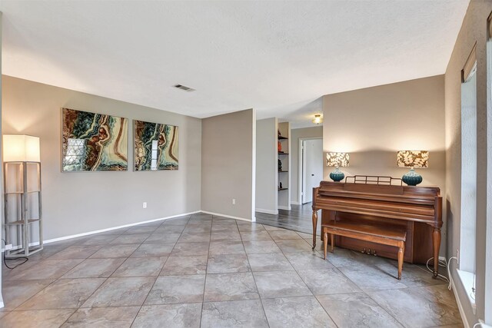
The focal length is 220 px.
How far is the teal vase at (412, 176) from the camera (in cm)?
268.6
